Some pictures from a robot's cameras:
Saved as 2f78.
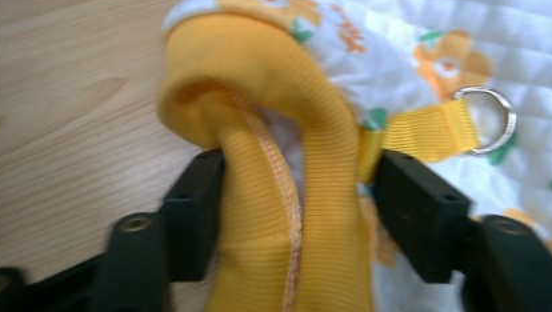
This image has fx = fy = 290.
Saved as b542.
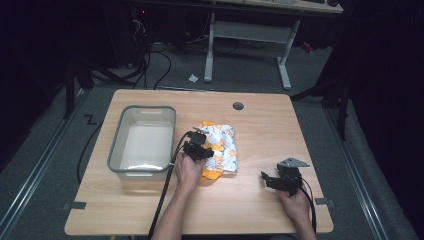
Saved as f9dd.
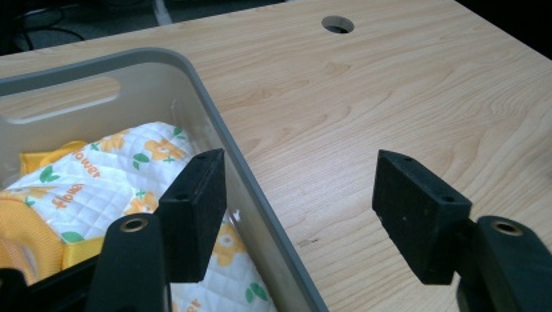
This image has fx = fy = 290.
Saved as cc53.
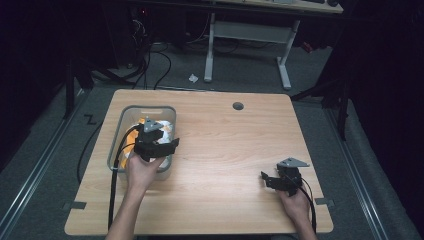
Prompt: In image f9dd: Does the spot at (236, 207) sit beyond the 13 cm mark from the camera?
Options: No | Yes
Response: Yes

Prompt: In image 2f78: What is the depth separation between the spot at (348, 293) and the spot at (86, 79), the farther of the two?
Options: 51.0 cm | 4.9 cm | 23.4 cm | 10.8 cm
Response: 4.9 cm

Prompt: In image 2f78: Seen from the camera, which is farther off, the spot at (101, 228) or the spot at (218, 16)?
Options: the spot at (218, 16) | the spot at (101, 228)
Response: the spot at (101, 228)

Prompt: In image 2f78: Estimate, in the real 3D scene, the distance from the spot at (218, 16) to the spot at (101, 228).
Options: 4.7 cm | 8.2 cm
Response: 8.2 cm

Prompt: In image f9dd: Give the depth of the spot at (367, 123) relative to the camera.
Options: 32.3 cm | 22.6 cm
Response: 32.3 cm

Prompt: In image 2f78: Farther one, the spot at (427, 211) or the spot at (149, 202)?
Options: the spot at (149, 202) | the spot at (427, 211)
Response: the spot at (149, 202)

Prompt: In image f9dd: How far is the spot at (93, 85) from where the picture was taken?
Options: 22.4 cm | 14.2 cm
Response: 22.4 cm

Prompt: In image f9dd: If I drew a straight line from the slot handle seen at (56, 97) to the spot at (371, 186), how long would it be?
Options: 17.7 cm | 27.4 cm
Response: 27.4 cm

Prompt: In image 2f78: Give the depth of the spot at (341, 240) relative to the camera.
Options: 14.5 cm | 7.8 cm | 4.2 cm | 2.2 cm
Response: 7.8 cm

